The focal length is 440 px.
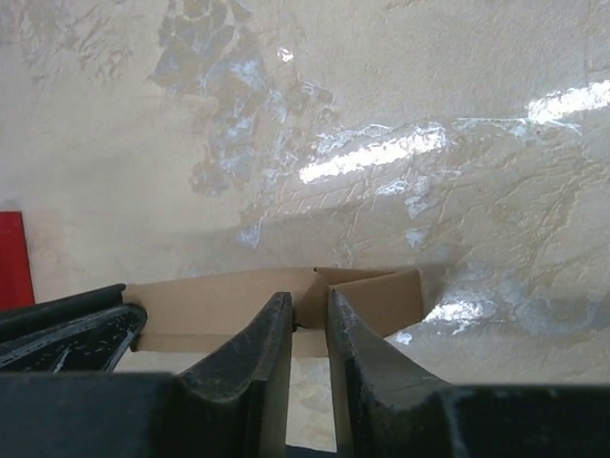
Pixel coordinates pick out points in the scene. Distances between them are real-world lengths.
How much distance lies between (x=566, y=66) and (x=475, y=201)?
64mm

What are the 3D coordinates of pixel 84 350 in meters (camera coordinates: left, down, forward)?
(0.107, 0.059, 0.209)

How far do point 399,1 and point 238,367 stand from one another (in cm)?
19.6

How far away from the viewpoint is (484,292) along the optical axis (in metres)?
0.202

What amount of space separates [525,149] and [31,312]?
0.242m

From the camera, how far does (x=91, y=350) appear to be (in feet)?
0.693

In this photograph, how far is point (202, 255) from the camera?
313 millimetres

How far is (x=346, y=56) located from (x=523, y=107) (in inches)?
3.67

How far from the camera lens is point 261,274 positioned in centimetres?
17.0

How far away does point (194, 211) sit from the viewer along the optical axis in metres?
0.313

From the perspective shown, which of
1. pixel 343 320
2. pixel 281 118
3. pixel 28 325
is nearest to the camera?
pixel 343 320

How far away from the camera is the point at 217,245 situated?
0.302 meters

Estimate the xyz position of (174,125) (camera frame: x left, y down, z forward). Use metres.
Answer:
(0.093, -0.073, 0.317)

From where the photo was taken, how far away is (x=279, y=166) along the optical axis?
0.868 feet

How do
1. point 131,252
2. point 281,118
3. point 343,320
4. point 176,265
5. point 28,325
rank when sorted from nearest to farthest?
point 343,320 → point 28,325 → point 281,118 → point 176,265 → point 131,252

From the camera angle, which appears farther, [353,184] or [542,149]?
[353,184]

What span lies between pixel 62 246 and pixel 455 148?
1.264 feet

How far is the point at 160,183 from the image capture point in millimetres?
332

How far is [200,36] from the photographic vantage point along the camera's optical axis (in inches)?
11.52

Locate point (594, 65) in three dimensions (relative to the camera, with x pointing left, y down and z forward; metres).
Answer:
(-0.113, -0.064, 0.170)

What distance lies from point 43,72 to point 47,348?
0.321 meters

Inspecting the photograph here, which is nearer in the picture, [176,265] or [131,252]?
[176,265]

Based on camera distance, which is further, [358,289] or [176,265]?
[176,265]
